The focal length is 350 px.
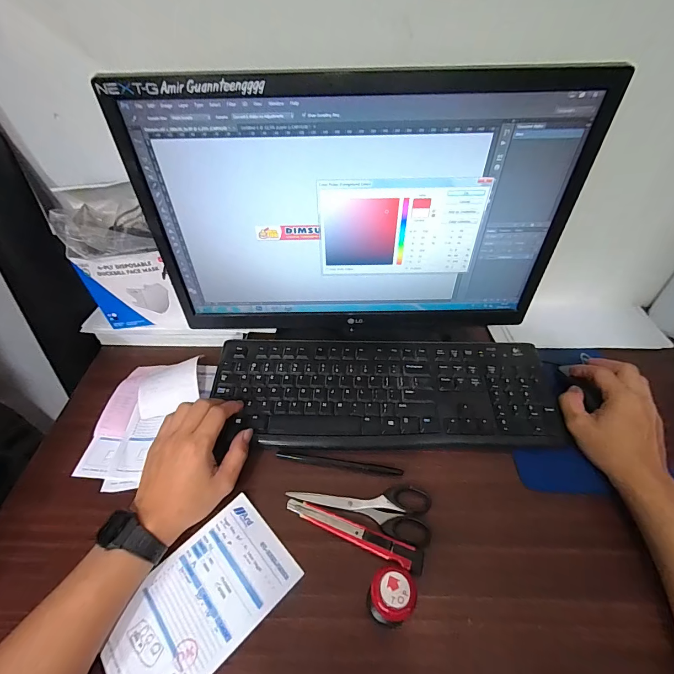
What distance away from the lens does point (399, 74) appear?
0.937 ft

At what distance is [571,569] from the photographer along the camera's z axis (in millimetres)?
343

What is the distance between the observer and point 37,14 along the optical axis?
0.342 m

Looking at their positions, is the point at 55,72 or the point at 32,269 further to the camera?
the point at 32,269

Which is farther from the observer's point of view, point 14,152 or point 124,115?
point 14,152

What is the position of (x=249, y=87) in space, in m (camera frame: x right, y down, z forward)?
(-0.071, -0.203, 0.286)

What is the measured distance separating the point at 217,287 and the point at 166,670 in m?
0.365

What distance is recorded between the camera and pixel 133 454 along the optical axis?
426 millimetres

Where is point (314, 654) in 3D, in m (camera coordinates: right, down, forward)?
(-0.019, 0.276, 0.305)

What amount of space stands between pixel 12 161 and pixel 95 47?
171mm

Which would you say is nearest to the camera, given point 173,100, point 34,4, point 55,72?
point 173,100

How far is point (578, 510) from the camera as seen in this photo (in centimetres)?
37.5

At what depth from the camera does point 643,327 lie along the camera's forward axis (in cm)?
56.0

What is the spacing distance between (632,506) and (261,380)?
1.402 ft

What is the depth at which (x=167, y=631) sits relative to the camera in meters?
0.312

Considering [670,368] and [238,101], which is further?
[670,368]

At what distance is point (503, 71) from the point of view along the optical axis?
0.280m

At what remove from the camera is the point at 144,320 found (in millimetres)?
506

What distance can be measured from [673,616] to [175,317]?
62.5cm

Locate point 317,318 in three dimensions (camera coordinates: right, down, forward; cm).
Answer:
(-3.1, -2.9, 54.7)

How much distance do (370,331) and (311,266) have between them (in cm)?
16.3

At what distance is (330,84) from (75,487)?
0.490 metres

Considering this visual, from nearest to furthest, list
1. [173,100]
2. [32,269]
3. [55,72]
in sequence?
[173,100] < [55,72] < [32,269]
